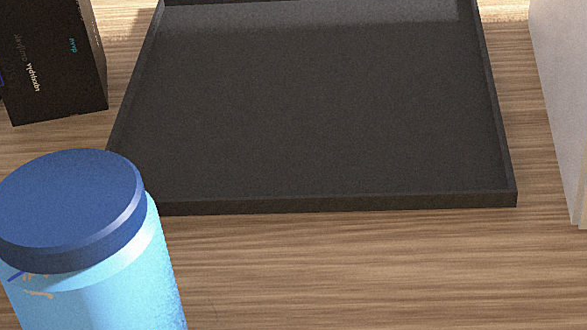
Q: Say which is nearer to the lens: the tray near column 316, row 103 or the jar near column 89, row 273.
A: the jar
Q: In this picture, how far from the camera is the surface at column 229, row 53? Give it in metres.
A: 0.653 metres
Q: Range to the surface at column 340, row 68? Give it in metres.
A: 0.624 metres
